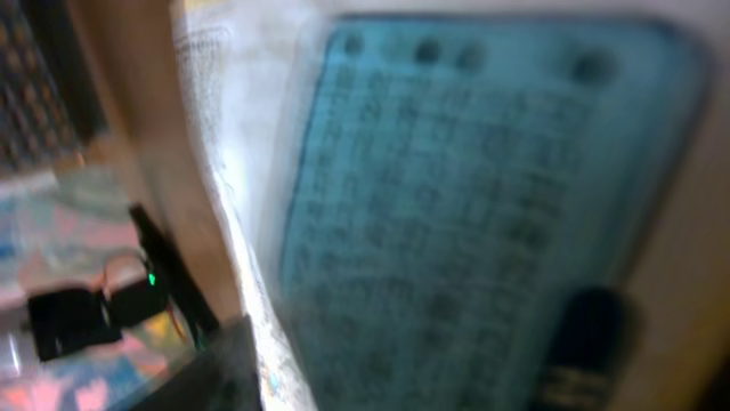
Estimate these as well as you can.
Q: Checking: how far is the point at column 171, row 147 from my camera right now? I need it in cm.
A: The camera is 29.7 centimeters from the point at column 171, row 147.
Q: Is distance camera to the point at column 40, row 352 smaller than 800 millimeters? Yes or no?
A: Yes.
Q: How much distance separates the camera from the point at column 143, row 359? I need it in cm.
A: Estimated at 125.7 centimeters.
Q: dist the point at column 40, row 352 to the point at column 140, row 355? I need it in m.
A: Best guess: 0.999 meters.
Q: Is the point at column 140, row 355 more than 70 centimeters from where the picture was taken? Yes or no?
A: Yes.
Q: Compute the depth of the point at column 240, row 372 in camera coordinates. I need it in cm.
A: It's 7.2 centimeters away.
